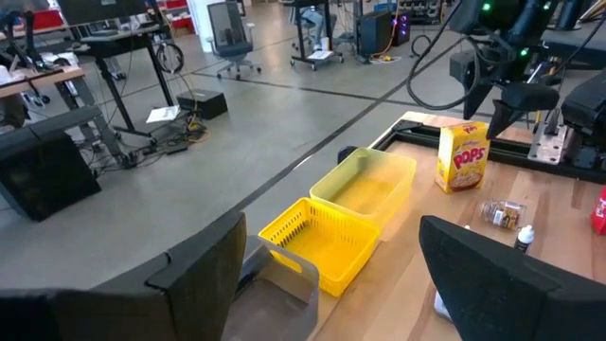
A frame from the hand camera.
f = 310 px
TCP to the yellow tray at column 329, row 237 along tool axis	352 millimeters
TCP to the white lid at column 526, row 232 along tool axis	280 millimeters
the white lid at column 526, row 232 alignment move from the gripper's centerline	right 302 millimeters, down 170 millimeters
